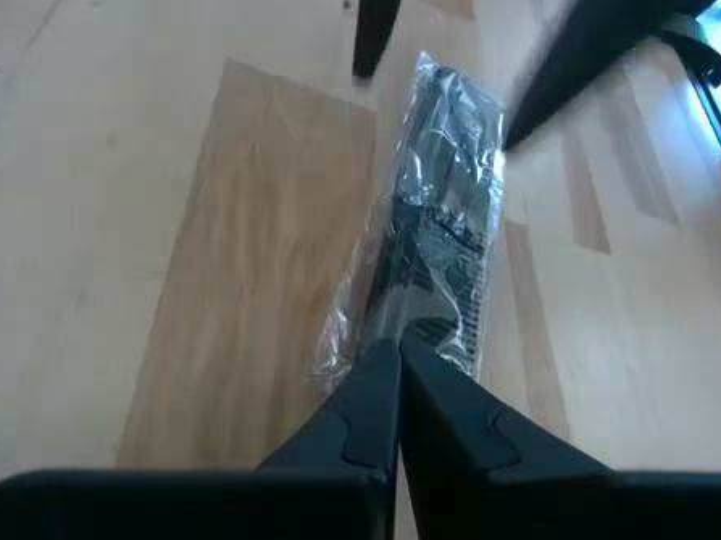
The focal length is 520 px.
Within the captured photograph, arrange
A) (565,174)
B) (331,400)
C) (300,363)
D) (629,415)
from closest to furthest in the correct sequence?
1. (331,400)
2. (300,363)
3. (629,415)
4. (565,174)

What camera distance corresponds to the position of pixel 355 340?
108 mm

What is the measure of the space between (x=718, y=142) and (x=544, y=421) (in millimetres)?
188

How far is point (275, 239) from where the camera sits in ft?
0.374

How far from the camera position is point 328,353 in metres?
0.109

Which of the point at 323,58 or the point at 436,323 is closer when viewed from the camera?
the point at 436,323

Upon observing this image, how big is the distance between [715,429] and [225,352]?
0.124 m

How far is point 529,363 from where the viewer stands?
0.391ft

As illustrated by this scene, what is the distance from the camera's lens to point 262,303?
0.106 meters

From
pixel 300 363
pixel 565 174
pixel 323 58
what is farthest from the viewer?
pixel 565 174

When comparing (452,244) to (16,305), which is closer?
(16,305)

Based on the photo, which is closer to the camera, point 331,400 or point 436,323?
point 331,400

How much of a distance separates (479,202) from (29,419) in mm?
110

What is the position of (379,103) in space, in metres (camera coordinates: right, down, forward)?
(0.005, -0.047, 0.149)

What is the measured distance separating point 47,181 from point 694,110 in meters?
0.257

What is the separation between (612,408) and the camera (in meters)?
0.123

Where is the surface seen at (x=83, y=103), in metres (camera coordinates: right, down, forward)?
(-0.059, -0.035, 0.110)

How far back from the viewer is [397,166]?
137 mm

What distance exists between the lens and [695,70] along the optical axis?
26.2cm

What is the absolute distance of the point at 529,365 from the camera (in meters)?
0.119

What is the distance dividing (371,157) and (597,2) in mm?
61

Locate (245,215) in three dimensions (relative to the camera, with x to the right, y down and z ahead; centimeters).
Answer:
(-2.5, -1.2, 11.4)

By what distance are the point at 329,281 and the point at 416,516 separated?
5.0cm
